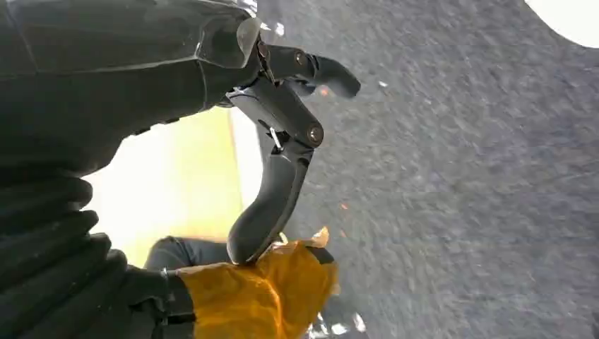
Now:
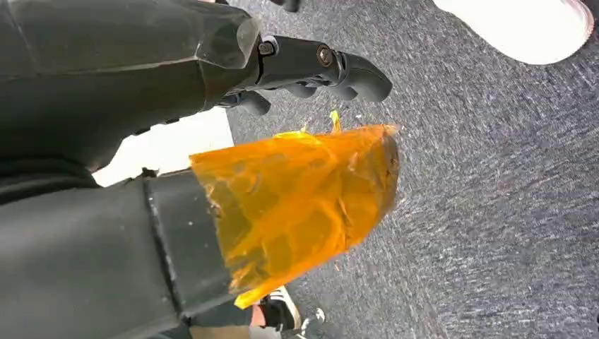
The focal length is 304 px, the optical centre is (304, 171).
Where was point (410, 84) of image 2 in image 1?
[443, 55]
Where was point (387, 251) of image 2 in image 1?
[394, 225]
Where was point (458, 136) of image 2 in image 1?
[486, 118]
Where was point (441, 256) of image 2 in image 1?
[449, 238]
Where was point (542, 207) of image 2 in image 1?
[566, 204]
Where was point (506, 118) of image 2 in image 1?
[544, 104]
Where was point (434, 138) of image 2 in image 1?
[460, 117]
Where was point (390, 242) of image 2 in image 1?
[398, 217]
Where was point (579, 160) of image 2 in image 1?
out of view
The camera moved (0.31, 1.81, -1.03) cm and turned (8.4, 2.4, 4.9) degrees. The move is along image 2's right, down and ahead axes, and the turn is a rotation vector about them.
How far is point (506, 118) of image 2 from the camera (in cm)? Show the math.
Match in image 1: (544, 104)
Lens distortion: small
With the camera's turn undone = (544, 104) rotated by (-8.4, -2.4, -4.9) degrees = (514, 132)
Shift in y = 132 - 118 = 14 px
Pixels from centre = 132 - 171 = -39 px
Depth = (focal length × move down - pixels from centre × move ahead) / shift = (304 × 1.81 - (-39) × (-1.03)) / 14 = (550.24 - 40.17) / 14 = 510.07 / 14 = 36.4 cm
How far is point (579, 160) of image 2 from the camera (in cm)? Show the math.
Match in image 1: out of view, so can't triangulate
Depth by eye ≈ 31.4 cm
